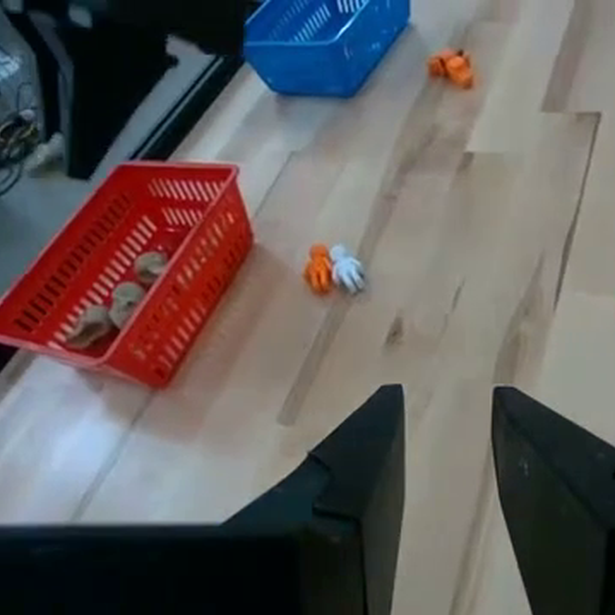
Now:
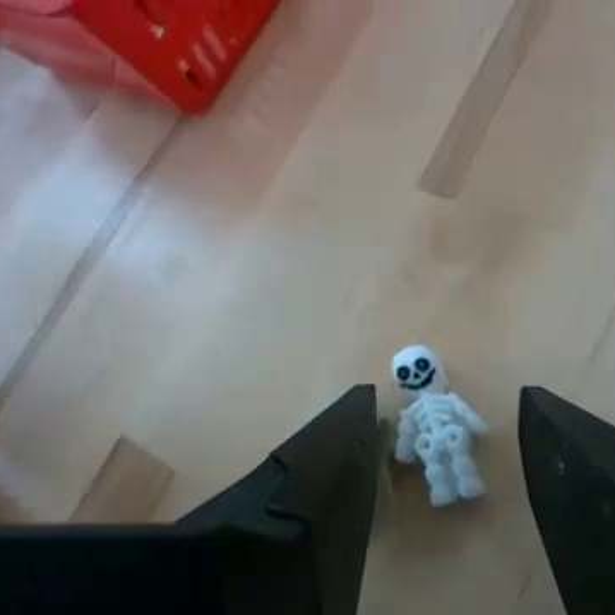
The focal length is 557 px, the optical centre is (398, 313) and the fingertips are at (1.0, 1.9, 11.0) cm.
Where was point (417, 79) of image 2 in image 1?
[276, 363]
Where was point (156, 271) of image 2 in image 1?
[136, 481]
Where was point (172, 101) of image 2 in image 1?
[147, 385]
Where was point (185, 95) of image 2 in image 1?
[155, 380]
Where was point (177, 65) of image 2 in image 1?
[150, 367]
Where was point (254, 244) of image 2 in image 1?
[194, 459]
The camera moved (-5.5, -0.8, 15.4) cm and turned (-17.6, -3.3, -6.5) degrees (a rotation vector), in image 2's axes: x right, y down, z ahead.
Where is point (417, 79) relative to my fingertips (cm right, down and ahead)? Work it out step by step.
In image 1: (276, 363)
Lens distortion: small
Corrected for the turn = (276, 363) rotated by (17.6, 3.3, 6.5) degrees = (312, 178)
Parallax in x = 312 - 417 = -105 px
Pixels from centre = 312 - 398 = -86 px
Depth = (focal length * move right - pixels from centre * move ahead) / parallax = (557 * (-5.5) - (-86) * 15.4) / (-105) = (-3063.5 - (-1324.4)) / (-105) = -1739.1 / (-105) = 16.6 cm
Right of the camera = (x - centre x) * depth / focal length = (417 - 398) * 16.6 / 557 = 0.6 cm
Down from the camera = (y - centre y) * depth / focal length = (79 - 313) * 16.6 / 557 = -7.0 cm
Offset = (right, down, depth) - fingertips = (0.6, -7.0, 16.6) - (1.0, 1.9, 11.0) = (-0.4, -8.9, 5.6) cm
Is that point where the fingertips would close? no
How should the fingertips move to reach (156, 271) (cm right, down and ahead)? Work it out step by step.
In image 1: (136, 481)
Lens distortion: small, but the parallax is too slight for a reliable depth
Estimated depth: about 16.9 cm
Right of the camera = (x - centre x) * depth / focal length = (156 - 398) * 16.9 / 557 = -7.3 cm
Down from the camera = (y - centre y) * depth / focal length = (271 - 313) * 16.9 / 557 = -1.3 cm
Offset = (right, down, depth) - fingertips = (-7.3, -1.3, 16.9) - (1.0, 1.9, 11.0) = (-8.3, -3.2, 5.9) cm
Is that point where the fingertips would close? no
